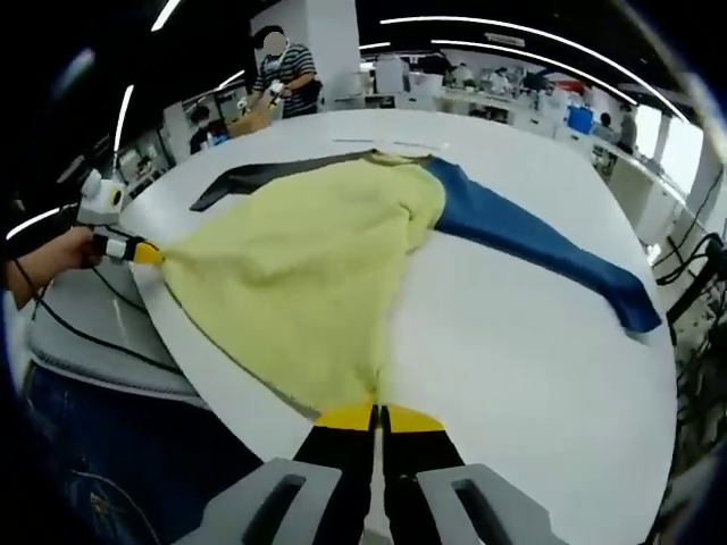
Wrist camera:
The estimated depth of the spot at (562, 262) from the camera is 0.195 meters.
The spot at (562, 189) has a depth from the camera of 0.320 meters.
In camera coordinates, the spot at (457, 157) has a depth of 0.400 meters.
The 3D distance between the spot at (464, 374) and the spot at (233, 260) comes to 0.248 meters.
The range offset of the spot at (233, 260) beyond the spot at (464, 374) is 0.081 meters.
Given the spot at (532, 403) and the spot at (378, 102), the farther one from the lens is the spot at (378, 102).
